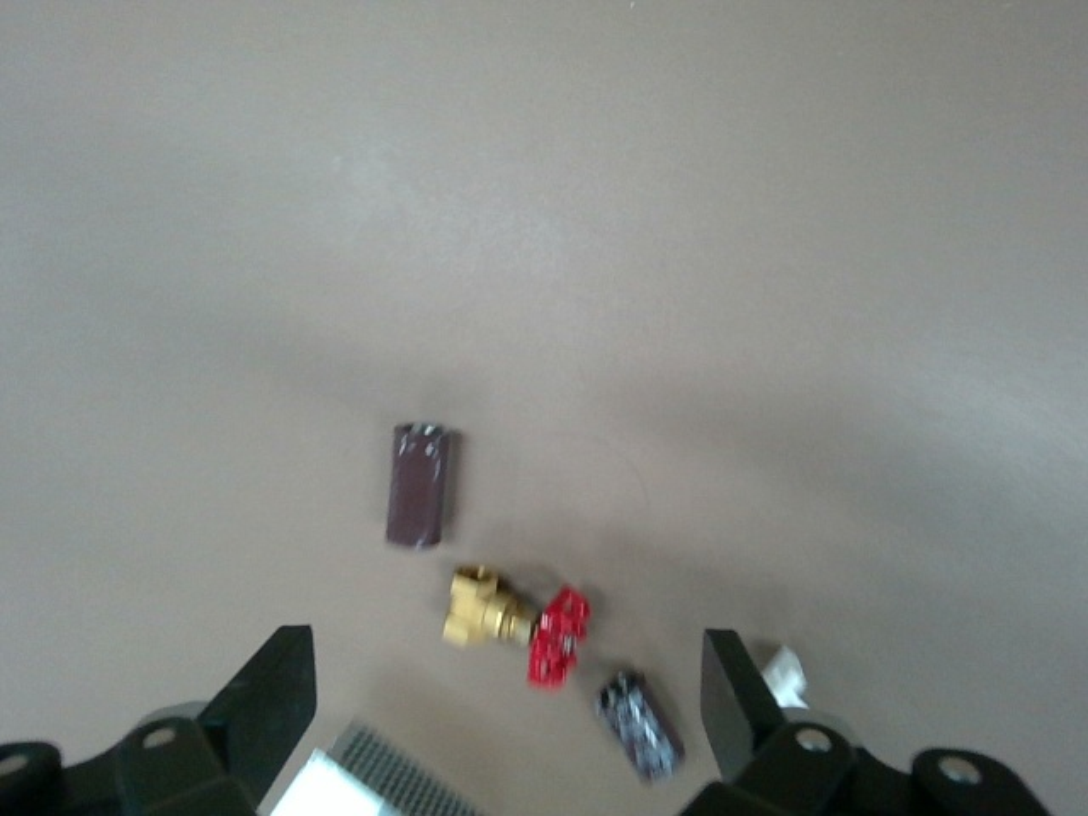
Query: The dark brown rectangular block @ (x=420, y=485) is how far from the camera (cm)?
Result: Looks like 33.9 centimetres.
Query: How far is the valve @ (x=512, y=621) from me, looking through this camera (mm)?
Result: Approximately 339 millimetres.
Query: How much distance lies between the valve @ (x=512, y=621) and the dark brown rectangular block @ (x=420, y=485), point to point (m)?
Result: I get 0.084 metres.
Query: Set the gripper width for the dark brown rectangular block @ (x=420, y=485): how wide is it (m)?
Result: roughly 0.028 metres
